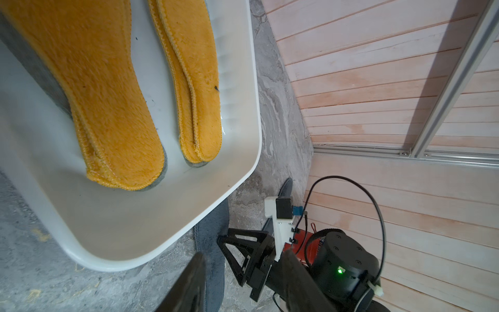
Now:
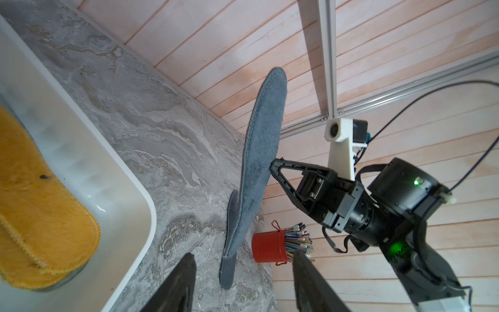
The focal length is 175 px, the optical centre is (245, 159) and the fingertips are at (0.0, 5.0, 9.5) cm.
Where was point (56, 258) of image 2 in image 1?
[203, 146]
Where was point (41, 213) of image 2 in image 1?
[209, 111]
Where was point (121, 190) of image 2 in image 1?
[244, 125]
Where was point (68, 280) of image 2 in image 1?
[199, 166]
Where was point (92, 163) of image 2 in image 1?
[237, 94]
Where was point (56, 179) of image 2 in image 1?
[218, 94]
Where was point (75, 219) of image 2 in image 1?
[216, 127]
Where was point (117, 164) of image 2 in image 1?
[255, 106]
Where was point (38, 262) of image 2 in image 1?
[196, 142]
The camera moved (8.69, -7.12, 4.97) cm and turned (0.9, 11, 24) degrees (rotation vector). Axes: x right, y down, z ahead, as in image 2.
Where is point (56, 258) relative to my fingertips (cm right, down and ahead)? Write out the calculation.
Same point in image 1: (203, 146)
Lens distortion: small
Without the rotation = (203, 146) rotated by (-0.9, -11, -24) degrees = (165, 175)
Disparity in x = 165 - 56 = 109 px
Pixels from centre = 165 - 245 = -80 px
Depth = (focal length * move right - pixels from centre * move ahead) / disparity = (175 * 8.69 - (-80) * 4.97) / 109 = (1520.75 - (-397.6)) / 109 = 1918.35 / 109 = 17.6 cm
Right of the camera ~ -19.1 cm
Down from the camera ~ 9.4 cm
Offset = (right, down, depth) - fingertips = (-19.1, 9.4, 17.6) - (0.0, 5.0, 9.5) = (-19.1, 4.4, 8.1) cm
Between the fingers? no
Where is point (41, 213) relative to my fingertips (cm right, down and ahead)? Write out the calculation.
Same point in image 1: (209, 111)
Lens distortion: small
Without the rotation = (209, 111) rotated by (-0.9, -11, -24) degrees = (156, 138)
Disparity in x = 156 - 41 = 115 px
Pixels from centre = 156 - 245 = -89 px
Depth = (focal length * move right - pixels from centre * move ahead) / disparity = (175 * 8.69 - (-89) * 4.97) / 115 = (1520.75 - (-442.33)) / 115 = 1963.08 / 115 = 17.1 cm
Right of the camera ~ -19.9 cm
Down from the camera ~ 4.9 cm
Offset = (right, down, depth) - fingertips = (-19.9, 4.9, 17.1) - (0.0, 5.0, 9.5) = (-19.9, -0.1, 7.6) cm
Between the fingers? no
